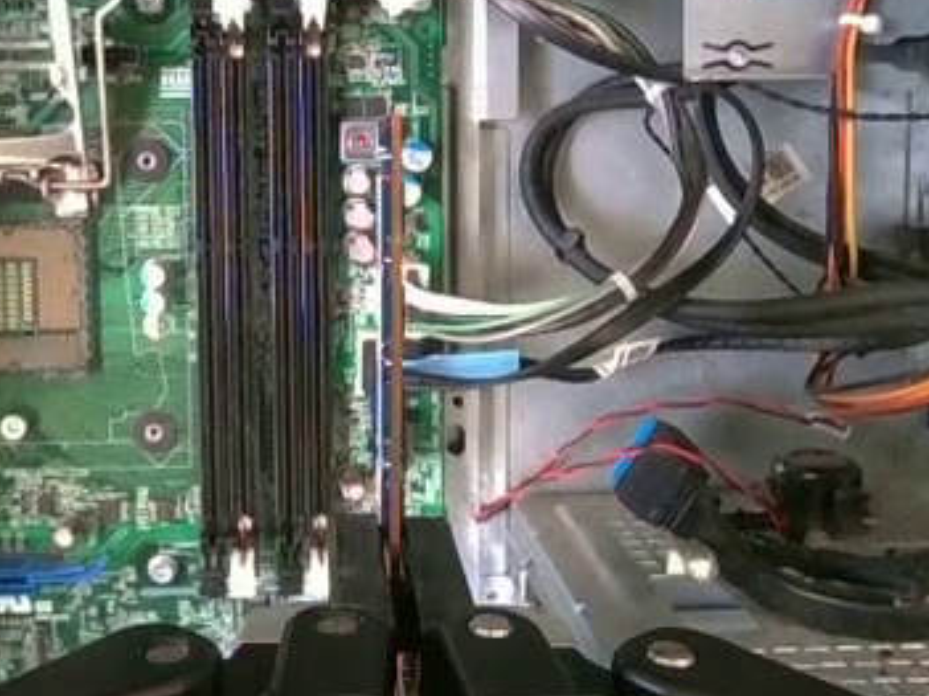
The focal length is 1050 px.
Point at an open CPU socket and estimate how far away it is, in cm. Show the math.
Location: (9, 295)
Edges: (15, 226), (15, 371)
Apparent size = 371 - 226 = 145 px
True size ≈ 4.0 cm
Distance from the camera = focal length × true size / apparent size = 1050 × 4.0 / 145 = 29.0 cm
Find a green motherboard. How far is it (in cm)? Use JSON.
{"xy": [25, 453], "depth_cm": 29.0}
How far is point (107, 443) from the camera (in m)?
0.291
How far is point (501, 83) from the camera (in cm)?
29.0
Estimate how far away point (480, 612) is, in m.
0.123
